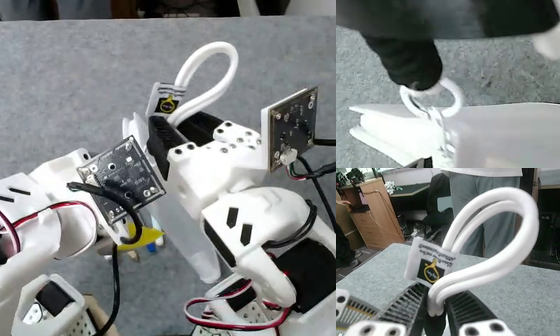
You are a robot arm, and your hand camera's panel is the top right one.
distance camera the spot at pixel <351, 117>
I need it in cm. Approximately 43.2 centimeters.
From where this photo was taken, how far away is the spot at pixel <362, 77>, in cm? Its depth is about 45.2 centimeters.
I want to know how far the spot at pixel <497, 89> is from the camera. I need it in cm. 37.9 centimeters from the camera.
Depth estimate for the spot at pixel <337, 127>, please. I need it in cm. The camera is 43.4 centimeters from the spot at pixel <337, 127>.
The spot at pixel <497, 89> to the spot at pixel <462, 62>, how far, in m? About 0.053 meters, straight-line.
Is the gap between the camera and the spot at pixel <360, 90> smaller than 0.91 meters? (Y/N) Y
